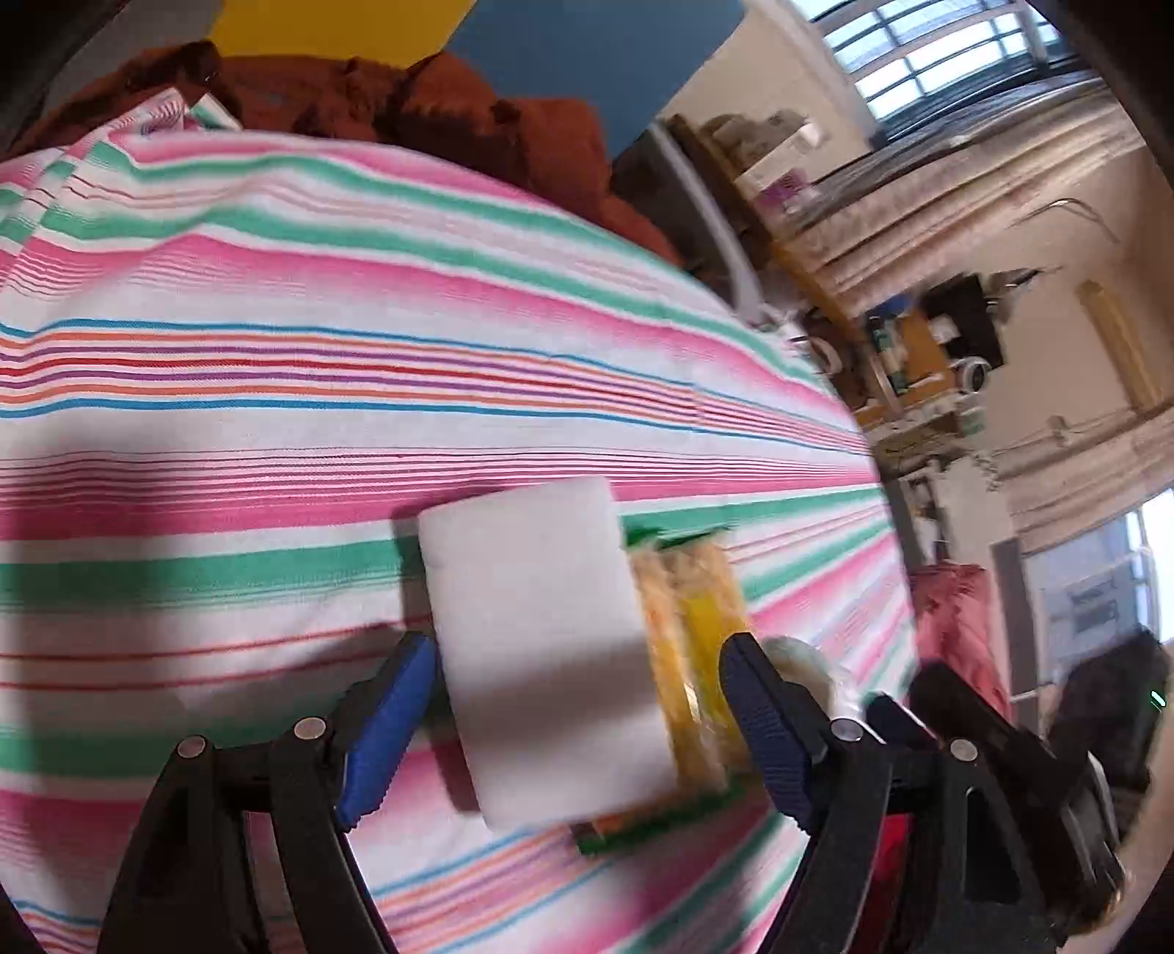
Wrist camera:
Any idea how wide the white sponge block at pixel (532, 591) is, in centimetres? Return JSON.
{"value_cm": 5.5}
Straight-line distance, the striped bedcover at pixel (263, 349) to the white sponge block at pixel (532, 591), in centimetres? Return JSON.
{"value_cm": 11.5}
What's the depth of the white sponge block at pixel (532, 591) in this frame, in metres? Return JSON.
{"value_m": 0.117}
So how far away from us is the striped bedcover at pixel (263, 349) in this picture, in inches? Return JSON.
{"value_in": 4.4}
